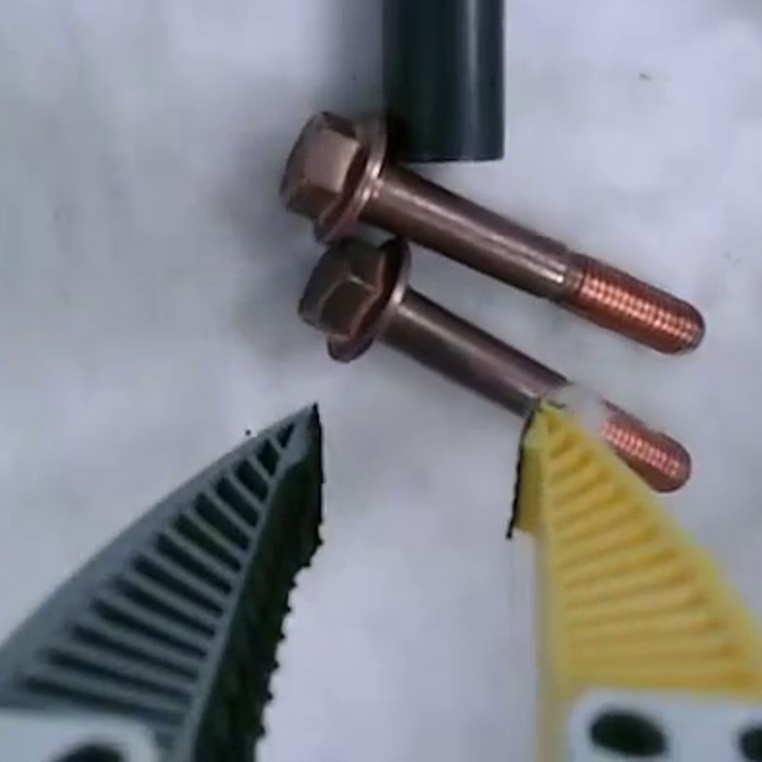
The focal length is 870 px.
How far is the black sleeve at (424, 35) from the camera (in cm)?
12.8
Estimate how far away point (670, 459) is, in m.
0.154
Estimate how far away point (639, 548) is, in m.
0.104
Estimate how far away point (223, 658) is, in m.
0.085
